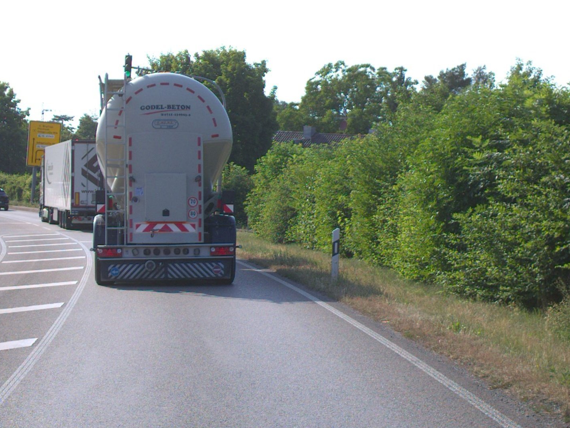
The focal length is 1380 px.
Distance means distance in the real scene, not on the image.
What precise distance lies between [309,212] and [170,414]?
36066 millimetres

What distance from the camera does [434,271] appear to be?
2364 cm

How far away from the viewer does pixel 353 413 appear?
1001cm

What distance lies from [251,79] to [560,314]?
63444mm

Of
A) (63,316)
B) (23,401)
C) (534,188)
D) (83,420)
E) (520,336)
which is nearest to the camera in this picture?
(83,420)

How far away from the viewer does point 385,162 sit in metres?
30.3

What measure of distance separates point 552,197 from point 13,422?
37.9 ft

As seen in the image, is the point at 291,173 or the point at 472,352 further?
the point at 291,173

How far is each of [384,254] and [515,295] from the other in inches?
393

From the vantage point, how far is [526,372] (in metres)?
12.1

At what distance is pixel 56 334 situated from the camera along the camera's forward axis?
51.3 ft

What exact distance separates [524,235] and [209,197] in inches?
243

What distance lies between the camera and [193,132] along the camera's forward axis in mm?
24030

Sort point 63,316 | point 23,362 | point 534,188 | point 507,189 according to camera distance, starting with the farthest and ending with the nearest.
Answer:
1. point 507,189
2. point 534,188
3. point 63,316
4. point 23,362

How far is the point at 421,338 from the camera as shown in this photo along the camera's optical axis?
1507 cm

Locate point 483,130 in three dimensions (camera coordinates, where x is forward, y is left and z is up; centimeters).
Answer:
(2198, -316, 131)

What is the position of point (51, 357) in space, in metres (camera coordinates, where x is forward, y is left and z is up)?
(13.28, 2.26, -1.38)

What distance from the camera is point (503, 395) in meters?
11.0

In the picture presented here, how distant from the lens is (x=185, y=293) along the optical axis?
22203 millimetres

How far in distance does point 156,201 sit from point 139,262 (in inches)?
43.1

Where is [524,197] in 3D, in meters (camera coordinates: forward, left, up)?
(19.61, -3.39, 0.23)

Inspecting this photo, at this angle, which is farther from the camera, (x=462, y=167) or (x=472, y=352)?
(x=462, y=167)

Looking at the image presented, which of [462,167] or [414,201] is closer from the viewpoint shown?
[462,167]
